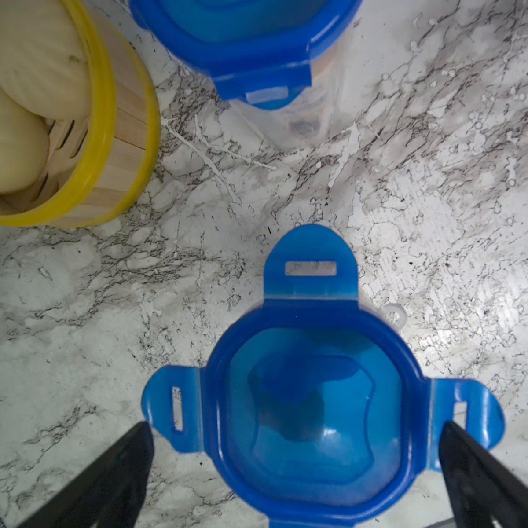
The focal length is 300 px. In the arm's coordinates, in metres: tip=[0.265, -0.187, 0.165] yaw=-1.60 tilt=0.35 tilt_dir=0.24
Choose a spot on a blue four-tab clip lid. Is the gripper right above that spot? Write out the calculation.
Blue four-tab clip lid: pixel (313, 389)
Spot straight below the gripper: (290, 424)
Error right in the image ≈ 0.008 m
Error up in the image ≈ 0.012 m
Image right, in the arm's axes = (cos(yaw), sin(yaw)) = (cos(-1.60), sin(-1.60)) = (-0.029, -1.000)
Image up, in the arm's axes = (-sin(yaw), cos(yaw)) = (1.000, -0.029)
Move = error right × image right + error up × image up = 0.008 × (-0.029, -1.000) + 0.012 × (1.000, -0.029) = (0.012, -0.008) m
Goal = tip + move = (0.265, -0.187) + (0.012, -0.008) = (0.277, -0.195) m
Distance to move = √(0.012² + (-0.008)²) = 0.014 m
Lined up (within 0.02 m)? 0.014 < 0.02, so yes
